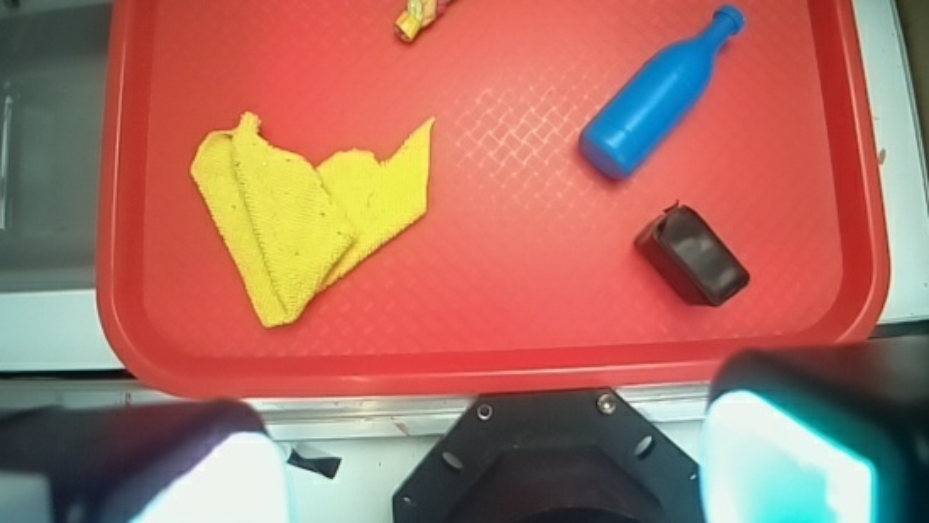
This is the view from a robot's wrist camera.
Would you mind estimating how wide the small black box is (centimeters)?

4.9 cm

What's the distance between the folded yellow cloth at (312,209) and the small black box at (694,256) (centimeters)?

19.0 cm

Camera-to-blue bottle range (centimeters)?

27.6 cm

What's the length of the vector from the red tray at (498,361) to the blue bottle at (657,99) (centimeters)?

15.2 cm

